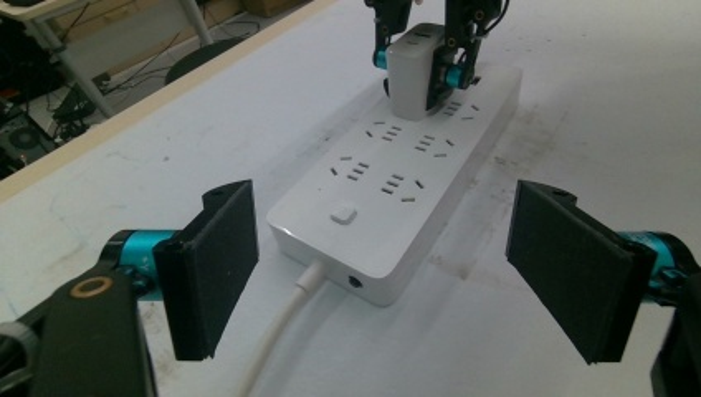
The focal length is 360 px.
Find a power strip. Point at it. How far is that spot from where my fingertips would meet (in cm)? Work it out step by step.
Where the fingertips would meet: pixel (381, 222), depth ≈ 11.4 cm
Power strip: pixel (359, 219), depth ≈ 20.1 cm
Forward = object depth - fingertip depth = 20.1 - 11.4 = 8.7 cm
Right of the fingertips ≈ -0.5 cm
Down from the fingertips ≈ 0.4 cm
Distance = √(forward² + right² + down²) = √(8.7² + (-0.5)² + 0.4²) = 8.7 cm
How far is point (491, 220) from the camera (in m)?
0.222
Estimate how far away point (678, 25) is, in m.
0.339
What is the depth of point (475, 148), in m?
0.230
